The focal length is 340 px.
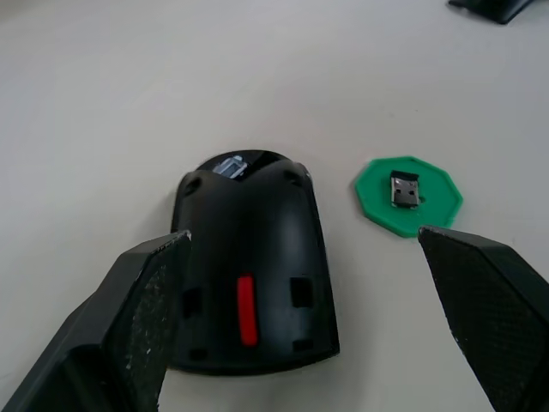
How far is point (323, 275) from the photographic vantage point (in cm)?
13.0

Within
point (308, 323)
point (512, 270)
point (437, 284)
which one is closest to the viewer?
point (512, 270)

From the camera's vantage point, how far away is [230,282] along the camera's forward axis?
12.2 centimetres

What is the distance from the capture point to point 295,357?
111 millimetres

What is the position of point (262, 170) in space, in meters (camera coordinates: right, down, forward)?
(-0.007, -0.017, 0.157)

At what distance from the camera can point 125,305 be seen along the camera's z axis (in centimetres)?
6.0

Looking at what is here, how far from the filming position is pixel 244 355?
0.361 feet

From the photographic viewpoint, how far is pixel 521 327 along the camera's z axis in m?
0.061

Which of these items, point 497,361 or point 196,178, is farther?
point 196,178

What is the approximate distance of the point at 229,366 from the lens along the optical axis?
109 mm

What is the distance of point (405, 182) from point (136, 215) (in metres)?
0.135

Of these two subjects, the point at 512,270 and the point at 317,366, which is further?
the point at 317,366

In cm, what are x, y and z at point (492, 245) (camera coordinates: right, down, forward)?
(4.9, 0.9, 7.6)

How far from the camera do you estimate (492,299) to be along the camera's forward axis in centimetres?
6.8

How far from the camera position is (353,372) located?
0.387 feet

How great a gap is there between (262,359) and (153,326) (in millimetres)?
51

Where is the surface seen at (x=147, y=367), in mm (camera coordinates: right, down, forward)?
(-26, 32, 67)

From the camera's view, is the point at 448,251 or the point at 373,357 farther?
the point at 373,357

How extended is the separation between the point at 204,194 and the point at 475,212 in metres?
0.128

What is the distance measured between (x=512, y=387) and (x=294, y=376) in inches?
2.84

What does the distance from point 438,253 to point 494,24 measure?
0.964ft

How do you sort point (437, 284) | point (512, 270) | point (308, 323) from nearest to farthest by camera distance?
point (512, 270)
point (437, 284)
point (308, 323)
